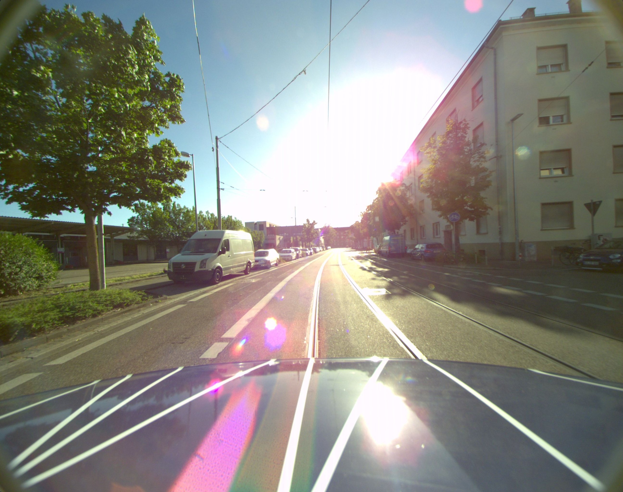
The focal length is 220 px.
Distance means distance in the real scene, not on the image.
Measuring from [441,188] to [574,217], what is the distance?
7.67m

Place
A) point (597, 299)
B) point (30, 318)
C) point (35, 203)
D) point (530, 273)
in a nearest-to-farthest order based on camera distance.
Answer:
point (30, 318), point (35, 203), point (597, 299), point (530, 273)

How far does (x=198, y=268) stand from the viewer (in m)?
8.97

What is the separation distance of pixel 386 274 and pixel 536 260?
31.7 feet

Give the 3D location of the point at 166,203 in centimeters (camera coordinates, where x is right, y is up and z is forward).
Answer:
(-408, 125, 610)

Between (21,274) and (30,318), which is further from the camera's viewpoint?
(21,274)

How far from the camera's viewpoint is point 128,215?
6.61m

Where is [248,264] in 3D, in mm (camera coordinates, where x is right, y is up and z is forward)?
(-4076, -1042, 13849)

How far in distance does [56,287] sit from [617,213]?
92.7ft

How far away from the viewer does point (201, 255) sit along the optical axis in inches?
382

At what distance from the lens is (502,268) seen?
11.8 metres

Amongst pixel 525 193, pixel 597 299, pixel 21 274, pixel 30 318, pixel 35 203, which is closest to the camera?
pixel 30 318

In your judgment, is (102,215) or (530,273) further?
(530,273)

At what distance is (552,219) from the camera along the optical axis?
1344 cm

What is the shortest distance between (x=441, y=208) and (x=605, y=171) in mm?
8917

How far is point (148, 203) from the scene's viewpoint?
608 centimetres

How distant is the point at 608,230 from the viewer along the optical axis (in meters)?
13.0

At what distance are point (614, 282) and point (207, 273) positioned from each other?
14.7m

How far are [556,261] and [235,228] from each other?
53.2 m

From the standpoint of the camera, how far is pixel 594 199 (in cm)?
1307

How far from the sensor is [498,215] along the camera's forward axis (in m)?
14.5

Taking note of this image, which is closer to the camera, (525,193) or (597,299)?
(597,299)

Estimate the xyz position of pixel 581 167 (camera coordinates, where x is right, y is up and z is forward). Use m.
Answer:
(16.10, 4.83, 13.13)
